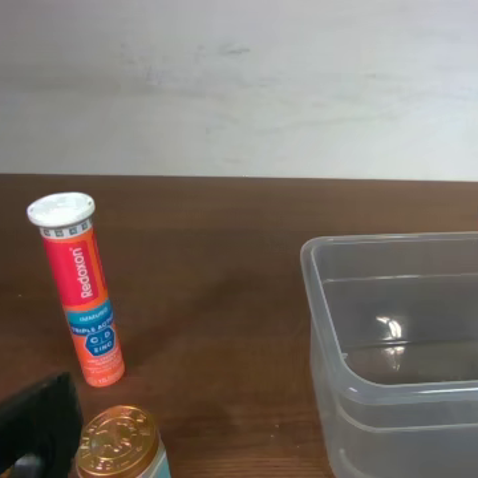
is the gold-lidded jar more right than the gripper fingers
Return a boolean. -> false
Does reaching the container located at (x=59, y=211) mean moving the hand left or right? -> left
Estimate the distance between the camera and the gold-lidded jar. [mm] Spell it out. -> two hundred six millimetres
